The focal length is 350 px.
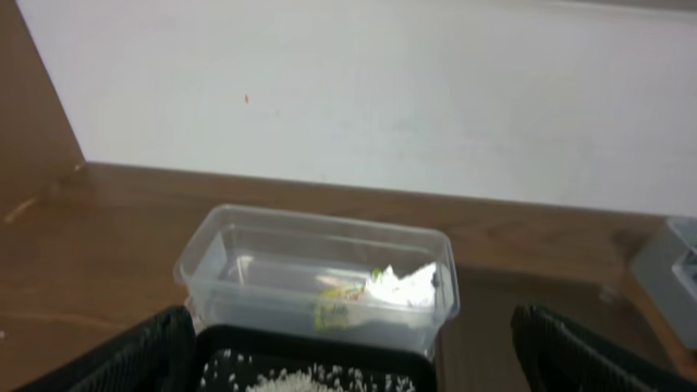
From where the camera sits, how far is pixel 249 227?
0.50 meters

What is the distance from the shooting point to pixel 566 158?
25.62 inches

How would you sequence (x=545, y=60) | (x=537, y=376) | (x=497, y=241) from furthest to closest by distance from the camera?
1. (x=497, y=241)
2. (x=545, y=60)
3. (x=537, y=376)

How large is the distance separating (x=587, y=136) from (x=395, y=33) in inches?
15.30

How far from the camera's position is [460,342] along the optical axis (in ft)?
1.48

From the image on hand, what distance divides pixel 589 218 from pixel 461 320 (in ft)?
1.34

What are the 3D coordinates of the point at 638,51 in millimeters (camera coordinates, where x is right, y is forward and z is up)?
(441, 538, 222)

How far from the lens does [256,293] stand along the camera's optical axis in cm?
38.2

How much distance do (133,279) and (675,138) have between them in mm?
915

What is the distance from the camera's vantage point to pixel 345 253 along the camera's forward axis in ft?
1.67

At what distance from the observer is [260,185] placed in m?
0.70

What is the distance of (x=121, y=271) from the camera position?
50.3 cm

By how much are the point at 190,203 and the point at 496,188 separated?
58.1 cm

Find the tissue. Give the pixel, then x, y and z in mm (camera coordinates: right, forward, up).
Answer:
(403, 285), at (68, 470, -119)

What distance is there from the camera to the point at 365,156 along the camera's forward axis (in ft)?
2.19

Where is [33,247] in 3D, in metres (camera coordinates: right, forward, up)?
(-0.478, 0.525, -0.078)

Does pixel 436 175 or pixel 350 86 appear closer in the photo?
pixel 350 86

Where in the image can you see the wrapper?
(334, 298)

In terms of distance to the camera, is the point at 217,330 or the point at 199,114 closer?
the point at 217,330
